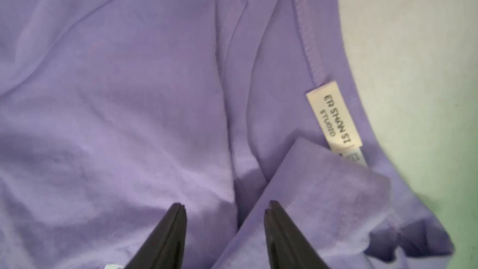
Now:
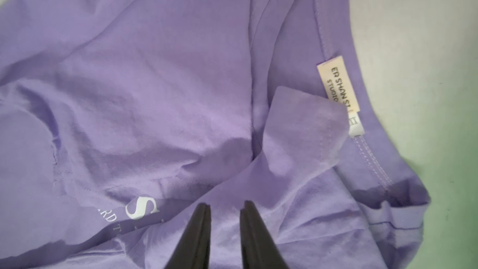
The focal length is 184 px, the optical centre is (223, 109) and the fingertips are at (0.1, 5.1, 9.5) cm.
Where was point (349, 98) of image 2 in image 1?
[348, 131]
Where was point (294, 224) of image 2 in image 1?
out of view
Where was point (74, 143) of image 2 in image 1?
[9, 219]
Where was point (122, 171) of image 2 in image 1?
[74, 248]
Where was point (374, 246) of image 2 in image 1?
out of view
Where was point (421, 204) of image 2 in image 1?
[444, 255]
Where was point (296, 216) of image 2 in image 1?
out of view
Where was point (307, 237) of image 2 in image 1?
out of view
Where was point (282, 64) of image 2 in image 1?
[264, 95]
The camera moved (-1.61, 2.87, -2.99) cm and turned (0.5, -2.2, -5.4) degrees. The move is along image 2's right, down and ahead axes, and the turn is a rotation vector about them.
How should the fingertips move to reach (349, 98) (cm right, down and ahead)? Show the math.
In image 1: (348, 131)
Lens distortion: small
Corrected for the turn = (348, 131) rotated by (-0.5, 2.2, 5.4) degrees = (356, 146)
Shift in y = 146 - 98 = 48 px
Pixels from centre = 146 - 109 = 37 px
Depth = (focal length * move down - pixels from centre * move ahead) / shift = (184 * 2.87 - 37 * (-2.99)) / 48 = (528.08 - (-110.63)) / 48 = 638.71 / 48 = 13.3 cm
Right of the camera = (x - centre x) * depth / focal length = (349 - 223) * 13.3 / 184 = 9.1 cm
Down from the camera = (y - centre y) * depth / focal length = (98 - 109) * 13.3 / 184 = -0.8 cm
Offset = (right, down, depth) - fingertips = (9.1, -0.8, 13.3) - (0.1, 5.1, 9.5) = (9.0, -5.9, 3.8) cm
Would the fingertips close on that exact spot? no
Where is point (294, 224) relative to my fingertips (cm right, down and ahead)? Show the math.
In image 1: out of view, so can't triangulate
Estimated depth ≈ 15.0 cm
Right of the camera ≈ 5.8 cm
Down from the camera ≈ 8.8 cm
Offset = (right, down, depth) - fingertips = (5.8, 8.8, 15.0) - (0.1, 5.1, 9.5) = (5.7, 3.7, 5.5) cm
Would the fingertips close on that exact spot? no
